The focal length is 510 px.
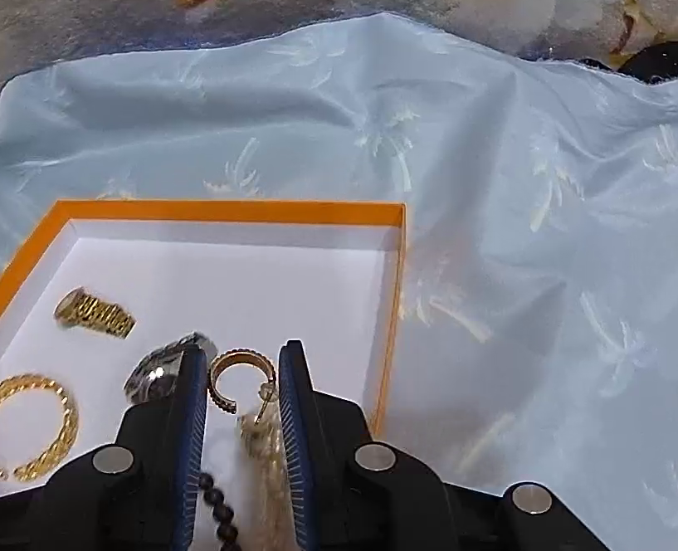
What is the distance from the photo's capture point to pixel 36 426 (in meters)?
0.20

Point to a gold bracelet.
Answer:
(26, 425)

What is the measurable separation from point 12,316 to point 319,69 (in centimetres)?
22.9

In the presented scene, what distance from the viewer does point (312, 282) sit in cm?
25.1

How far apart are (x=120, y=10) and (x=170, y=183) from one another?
14.5 centimetres

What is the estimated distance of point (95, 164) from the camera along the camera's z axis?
322 millimetres

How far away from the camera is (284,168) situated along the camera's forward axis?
284 mm

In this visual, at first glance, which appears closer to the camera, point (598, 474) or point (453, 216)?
point (598, 474)

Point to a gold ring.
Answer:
(96, 314)

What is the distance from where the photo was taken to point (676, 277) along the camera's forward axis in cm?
22.0

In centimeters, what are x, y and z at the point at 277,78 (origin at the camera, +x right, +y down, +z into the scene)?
(-3.4, -11.7, 28.9)

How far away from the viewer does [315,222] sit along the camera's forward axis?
10.00 inches

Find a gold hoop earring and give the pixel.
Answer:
(233, 379)

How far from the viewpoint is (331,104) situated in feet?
0.94

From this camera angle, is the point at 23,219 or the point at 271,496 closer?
the point at 271,496

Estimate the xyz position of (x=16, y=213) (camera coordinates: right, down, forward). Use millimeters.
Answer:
(-221, -41, 303)

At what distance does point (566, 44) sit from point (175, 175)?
11.25 inches

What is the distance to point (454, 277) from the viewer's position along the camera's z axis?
0.777 ft

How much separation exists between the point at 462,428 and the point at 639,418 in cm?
8.1

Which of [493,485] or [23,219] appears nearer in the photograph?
[493,485]
